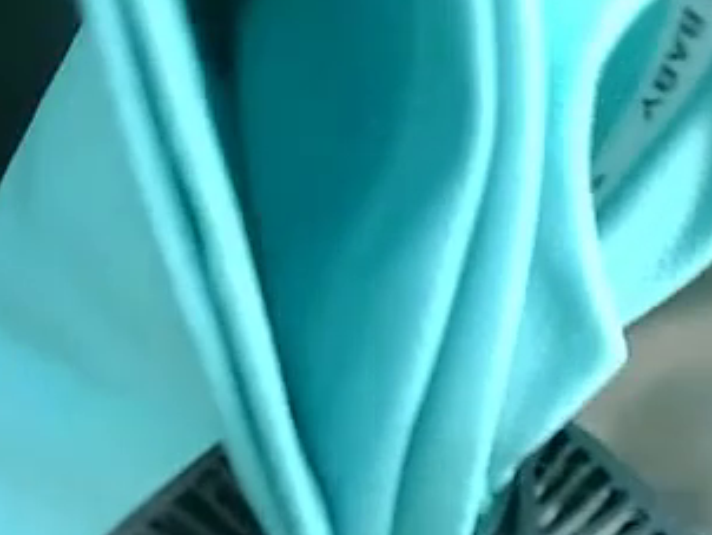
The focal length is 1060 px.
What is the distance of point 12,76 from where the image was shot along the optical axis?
31.6 cm

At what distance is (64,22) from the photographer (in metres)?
0.323

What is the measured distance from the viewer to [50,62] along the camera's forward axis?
318 mm

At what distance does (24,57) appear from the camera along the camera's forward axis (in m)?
0.317
